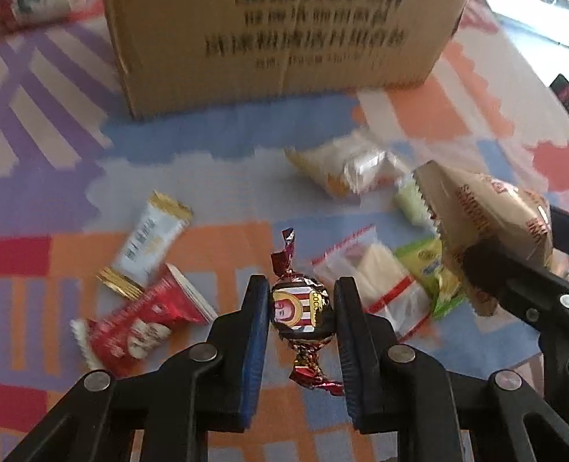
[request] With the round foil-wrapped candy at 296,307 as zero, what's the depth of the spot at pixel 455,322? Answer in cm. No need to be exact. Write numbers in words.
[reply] six centimetres
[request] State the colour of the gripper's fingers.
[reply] The gripper's fingers are black.
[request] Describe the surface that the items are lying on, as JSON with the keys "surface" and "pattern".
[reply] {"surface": "flat surface", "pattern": "multicoloured"}
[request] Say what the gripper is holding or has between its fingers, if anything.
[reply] A small candy in a shiny wrapper with twisted ends is between the gripper's fingers.
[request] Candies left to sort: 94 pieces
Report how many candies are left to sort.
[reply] There are 94 pieces left to sort.
